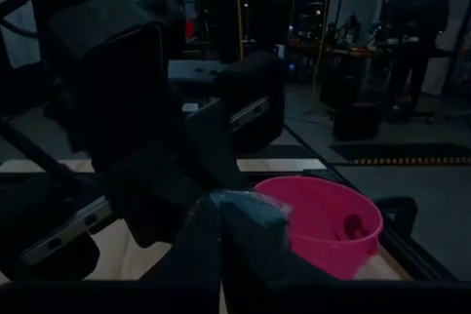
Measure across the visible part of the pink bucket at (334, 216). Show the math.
True span ≈ 14.9 cm
Edge pixels: (260, 183), (376, 253)
Apparent span = sqrt((376 - 260)^2 + (253 - 183)^2) = 135 px
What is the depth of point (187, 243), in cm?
7.3
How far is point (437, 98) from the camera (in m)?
4.576
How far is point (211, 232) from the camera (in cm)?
8.0
